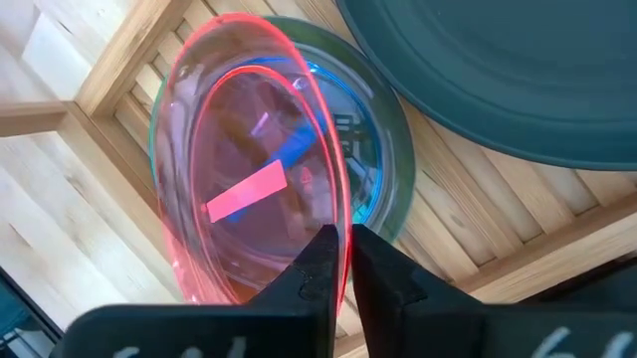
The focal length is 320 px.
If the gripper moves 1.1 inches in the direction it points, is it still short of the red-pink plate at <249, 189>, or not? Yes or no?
Yes
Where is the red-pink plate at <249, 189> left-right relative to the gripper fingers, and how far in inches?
1.8 to the left
